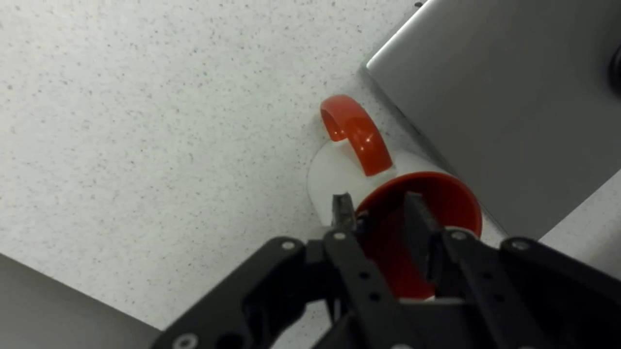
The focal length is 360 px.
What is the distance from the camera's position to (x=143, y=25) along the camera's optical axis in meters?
0.216

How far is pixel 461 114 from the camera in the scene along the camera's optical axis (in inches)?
10.21

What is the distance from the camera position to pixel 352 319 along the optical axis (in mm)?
86

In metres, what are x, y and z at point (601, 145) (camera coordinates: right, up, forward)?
(0.236, 0.025, 0.291)

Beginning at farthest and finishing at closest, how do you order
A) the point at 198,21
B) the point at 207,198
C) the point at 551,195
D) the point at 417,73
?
the point at 551,195, the point at 207,198, the point at 417,73, the point at 198,21

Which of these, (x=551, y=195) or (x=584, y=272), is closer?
(x=584, y=272)

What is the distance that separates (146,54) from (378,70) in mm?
147

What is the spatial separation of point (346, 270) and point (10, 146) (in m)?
0.241

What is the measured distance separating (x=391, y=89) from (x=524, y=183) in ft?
0.475

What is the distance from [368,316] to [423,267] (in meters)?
0.071

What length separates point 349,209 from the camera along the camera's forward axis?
152 mm

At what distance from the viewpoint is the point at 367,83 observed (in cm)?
25.5

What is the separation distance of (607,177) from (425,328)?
314 millimetres

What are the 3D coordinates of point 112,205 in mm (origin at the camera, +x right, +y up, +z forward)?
(-141, -21, 252)

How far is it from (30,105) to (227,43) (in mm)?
127

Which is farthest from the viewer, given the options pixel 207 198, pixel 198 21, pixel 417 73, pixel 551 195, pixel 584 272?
pixel 551 195

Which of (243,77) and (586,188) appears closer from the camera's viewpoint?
(243,77)

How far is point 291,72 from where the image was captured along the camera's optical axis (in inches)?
9.56

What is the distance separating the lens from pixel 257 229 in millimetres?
281

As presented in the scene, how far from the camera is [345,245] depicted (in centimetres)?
12.2

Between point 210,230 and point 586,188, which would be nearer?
point 210,230

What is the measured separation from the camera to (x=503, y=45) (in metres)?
0.247

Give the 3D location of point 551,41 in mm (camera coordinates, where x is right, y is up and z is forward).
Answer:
(169, 95, 253)
